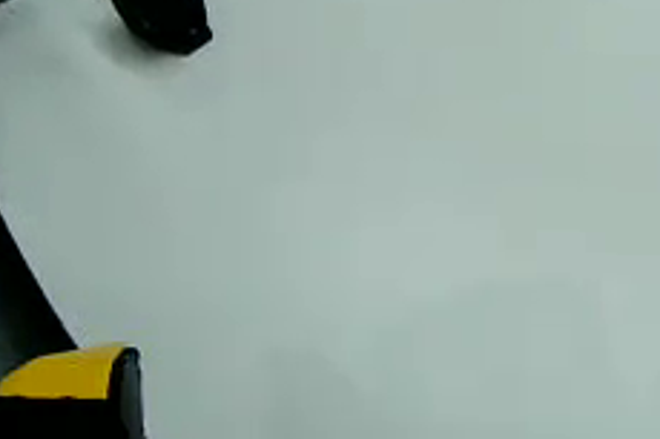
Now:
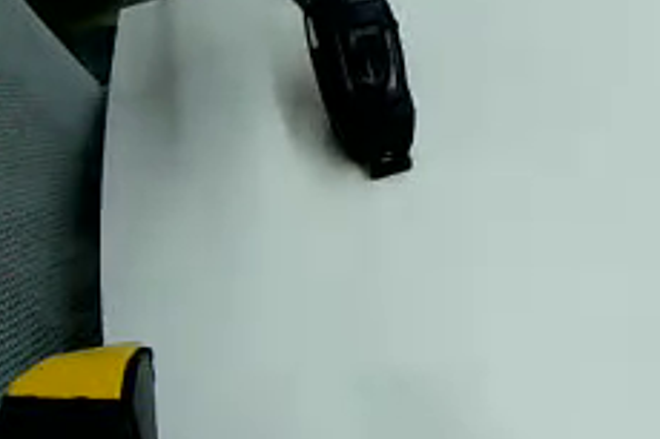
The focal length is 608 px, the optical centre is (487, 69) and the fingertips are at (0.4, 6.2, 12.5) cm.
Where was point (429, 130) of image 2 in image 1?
[217, 14]
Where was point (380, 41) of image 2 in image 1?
out of view
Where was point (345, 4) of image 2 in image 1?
out of view
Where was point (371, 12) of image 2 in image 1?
out of view
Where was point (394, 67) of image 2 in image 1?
out of view
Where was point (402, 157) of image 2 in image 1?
[204, 29]
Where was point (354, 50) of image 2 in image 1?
out of view
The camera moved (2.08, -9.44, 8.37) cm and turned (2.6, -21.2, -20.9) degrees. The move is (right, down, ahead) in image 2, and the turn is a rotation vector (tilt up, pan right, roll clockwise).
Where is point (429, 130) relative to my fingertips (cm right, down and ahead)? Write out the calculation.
Same point in image 1: (217, 14)
Lens distortion: too large to triangulate
Estimated depth ≈ 36.1 cm
Right of the camera = (x − centre x) × depth / focal length = (429 − 487) × 36.1 / 608 = -3.4 cm
Down from the camera = (y − centre y) × depth / focal length = (130 − 69) × 36.1 / 608 = 3.6 cm
From the fingertips = (right, down, depth) − fingertips = (-3.4, 3.6, 36.1) − (0.4, 6.2, 12.5) = (-3.8, -2.6, 23.6) cm
Between the fingers? no
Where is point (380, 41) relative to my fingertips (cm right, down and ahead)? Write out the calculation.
Same point in image 1: out of view, so can't triangulate
Estimated depth ≈ 31.3 cm
Right of the camera = (x − centre x) × depth / focal length = (380 − 487) × 31.3 / 608 = -5.5 cm
Down from the camera = (y − centre y) × depth / focal length = (41 − 69) × 31.3 / 608 = -1.4 cm
From the fingertips = (right, down, depth) − fingertips = (-5.5, -1.4, 31.3) − (0.4, 6.2, 12.5) = (-5.9, -7.6, 18.8) cm
Between the fingers? no
